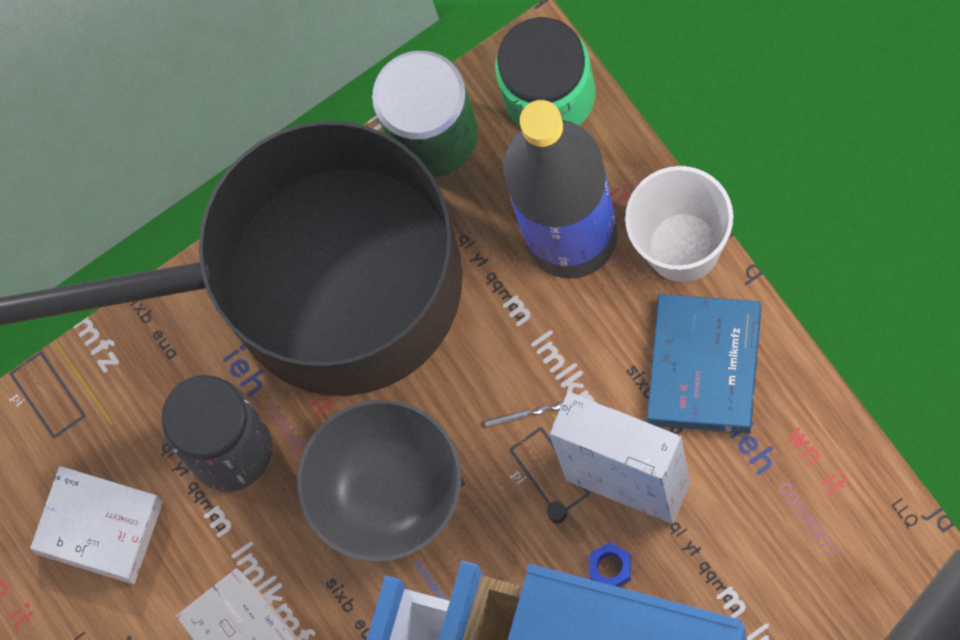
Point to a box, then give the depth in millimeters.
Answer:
(704, 363), 2691 millimeters

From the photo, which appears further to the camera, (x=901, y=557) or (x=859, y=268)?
(x=859, y=268)

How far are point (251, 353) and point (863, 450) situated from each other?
49.6cm

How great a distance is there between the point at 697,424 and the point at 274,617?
38.5cm

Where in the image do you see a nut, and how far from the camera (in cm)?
(604, 553), 267.0 cm

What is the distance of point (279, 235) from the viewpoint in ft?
9.108

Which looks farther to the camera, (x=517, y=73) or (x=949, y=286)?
(x=949, y=286)

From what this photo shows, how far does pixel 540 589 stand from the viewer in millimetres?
2335

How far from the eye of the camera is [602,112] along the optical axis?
2779 mm

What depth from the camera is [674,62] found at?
368.7 cm

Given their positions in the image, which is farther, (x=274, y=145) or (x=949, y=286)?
(x=949, y=286)

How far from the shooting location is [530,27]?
2.703 meters

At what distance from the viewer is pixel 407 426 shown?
2.704 metres

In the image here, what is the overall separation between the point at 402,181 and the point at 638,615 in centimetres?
57.5

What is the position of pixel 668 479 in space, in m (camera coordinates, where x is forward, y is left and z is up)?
(2.554, -0.142, -0.120)

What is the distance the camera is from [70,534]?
2707mm

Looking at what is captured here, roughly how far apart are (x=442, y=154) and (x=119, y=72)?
0.686 m

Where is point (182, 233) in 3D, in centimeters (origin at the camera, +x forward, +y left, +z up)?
(369.4, 32.5, 9.4)

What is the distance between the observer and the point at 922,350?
11.740ft
